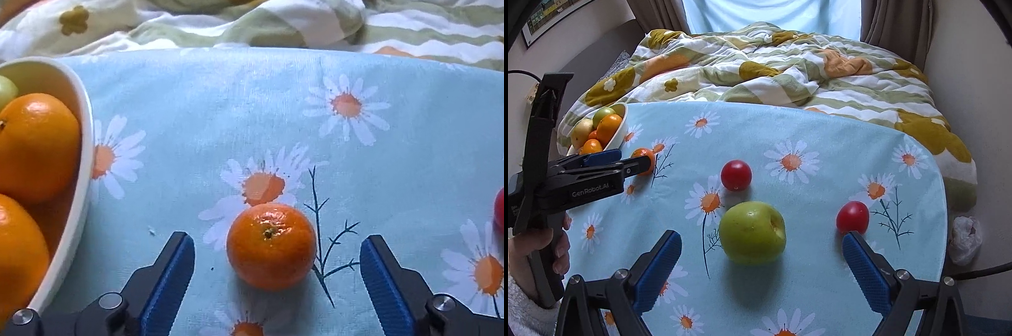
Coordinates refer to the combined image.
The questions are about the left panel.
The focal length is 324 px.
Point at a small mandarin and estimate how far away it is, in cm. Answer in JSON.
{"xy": [271, 246], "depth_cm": 11.8}
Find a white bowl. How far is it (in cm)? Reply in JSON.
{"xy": [85, 150], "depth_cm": 12.9}
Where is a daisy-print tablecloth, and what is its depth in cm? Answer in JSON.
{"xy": [386, 161], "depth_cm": 17.4}
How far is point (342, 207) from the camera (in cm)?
15.9
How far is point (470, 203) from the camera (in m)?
0.161
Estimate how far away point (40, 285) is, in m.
0.101
